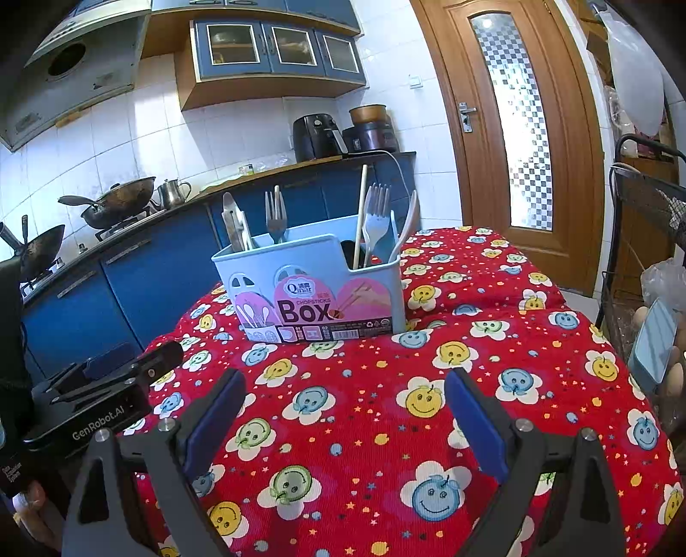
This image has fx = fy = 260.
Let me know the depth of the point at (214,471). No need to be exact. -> about 14 cm
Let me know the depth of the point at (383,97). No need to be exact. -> about 130 cm
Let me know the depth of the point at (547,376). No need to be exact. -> about 15 cm
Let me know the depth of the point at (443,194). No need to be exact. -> about 142 cm
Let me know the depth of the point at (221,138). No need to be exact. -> about 107 cm
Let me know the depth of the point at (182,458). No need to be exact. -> about 6 cm
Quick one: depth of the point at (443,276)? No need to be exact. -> about 32 cm
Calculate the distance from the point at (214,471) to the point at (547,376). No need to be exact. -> about 26 cm
